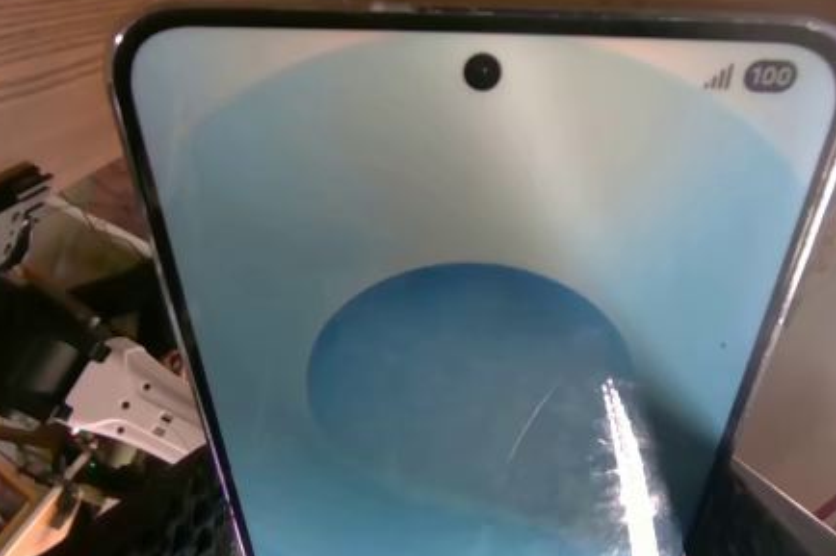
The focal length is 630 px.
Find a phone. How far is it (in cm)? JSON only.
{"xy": [486, 204], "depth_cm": 6.8}
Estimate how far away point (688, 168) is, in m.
0.065
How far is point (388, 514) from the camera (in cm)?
9.3
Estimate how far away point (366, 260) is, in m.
0.072
